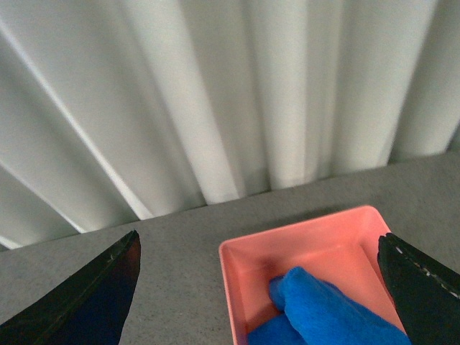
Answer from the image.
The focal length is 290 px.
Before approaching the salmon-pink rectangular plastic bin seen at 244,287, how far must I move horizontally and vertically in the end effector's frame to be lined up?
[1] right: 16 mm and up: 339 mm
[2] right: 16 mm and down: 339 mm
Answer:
2
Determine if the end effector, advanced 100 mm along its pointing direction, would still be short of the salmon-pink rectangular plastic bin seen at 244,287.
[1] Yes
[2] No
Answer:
1
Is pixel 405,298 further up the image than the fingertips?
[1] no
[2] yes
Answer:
1
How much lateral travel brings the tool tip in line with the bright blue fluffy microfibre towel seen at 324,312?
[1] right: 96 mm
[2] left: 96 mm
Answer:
1
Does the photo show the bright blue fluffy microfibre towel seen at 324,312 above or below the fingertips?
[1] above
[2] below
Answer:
2
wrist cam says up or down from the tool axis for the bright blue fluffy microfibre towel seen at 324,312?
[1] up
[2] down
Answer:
2
